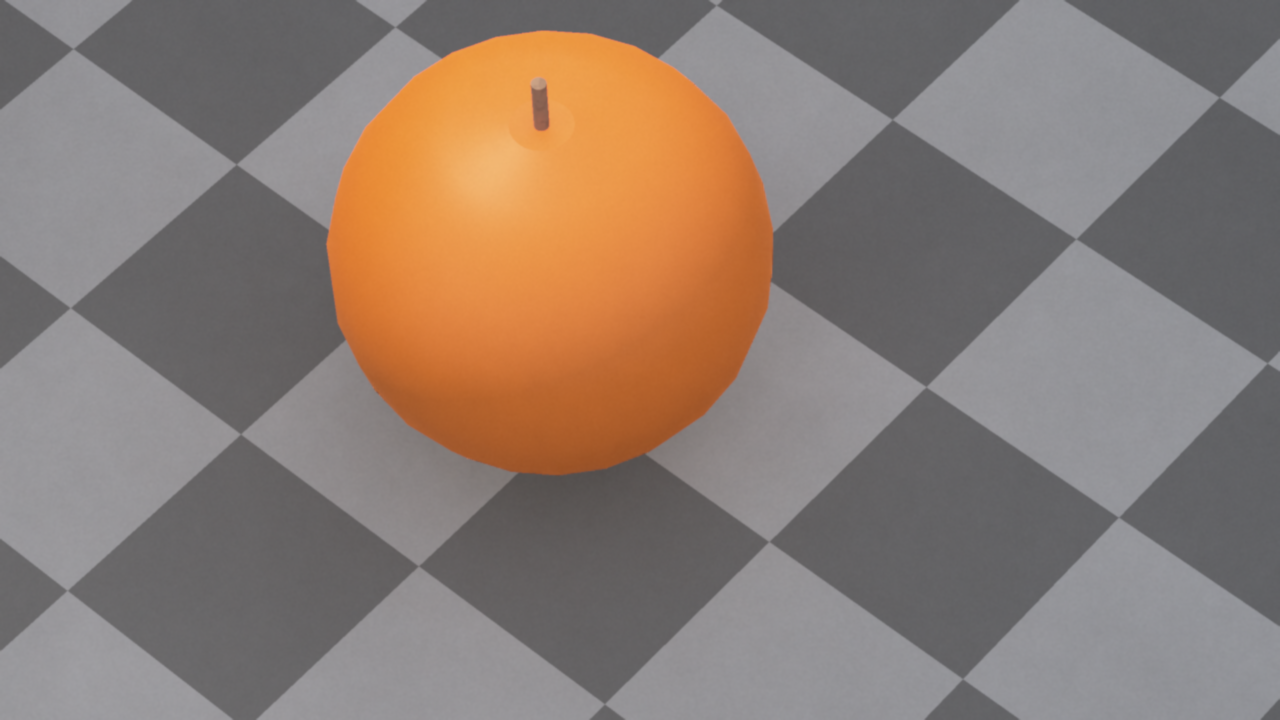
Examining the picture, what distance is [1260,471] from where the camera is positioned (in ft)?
2.407

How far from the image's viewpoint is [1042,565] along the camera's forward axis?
72.4 centimetres

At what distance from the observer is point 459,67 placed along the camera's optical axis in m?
0.709

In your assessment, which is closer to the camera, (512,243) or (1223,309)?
(512,243)

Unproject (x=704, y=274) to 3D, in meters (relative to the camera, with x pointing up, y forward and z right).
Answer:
(0.013, 0.697, 0.010)

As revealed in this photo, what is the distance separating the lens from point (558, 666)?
2.347 feet

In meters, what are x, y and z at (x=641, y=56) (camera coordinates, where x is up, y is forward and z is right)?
(0.048, 0.715, 0.000)

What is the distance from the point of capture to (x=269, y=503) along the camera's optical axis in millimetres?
735

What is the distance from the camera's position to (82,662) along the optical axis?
71.8 cm

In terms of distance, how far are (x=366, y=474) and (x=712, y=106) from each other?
85mm

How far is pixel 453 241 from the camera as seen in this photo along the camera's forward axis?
690 millimetres

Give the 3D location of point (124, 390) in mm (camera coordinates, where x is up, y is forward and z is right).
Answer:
(-5, 749, -86)

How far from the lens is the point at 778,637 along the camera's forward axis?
0.718 metres

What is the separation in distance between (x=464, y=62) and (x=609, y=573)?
86 mm

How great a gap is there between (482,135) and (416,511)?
0.071m

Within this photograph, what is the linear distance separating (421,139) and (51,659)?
10.4 centimetres

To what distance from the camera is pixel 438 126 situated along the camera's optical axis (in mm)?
699

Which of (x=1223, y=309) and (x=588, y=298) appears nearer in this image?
(x=588, y=298)

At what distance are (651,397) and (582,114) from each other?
4.5cm

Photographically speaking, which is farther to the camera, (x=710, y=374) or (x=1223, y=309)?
(x=1223, y=309)

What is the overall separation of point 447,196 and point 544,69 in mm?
27
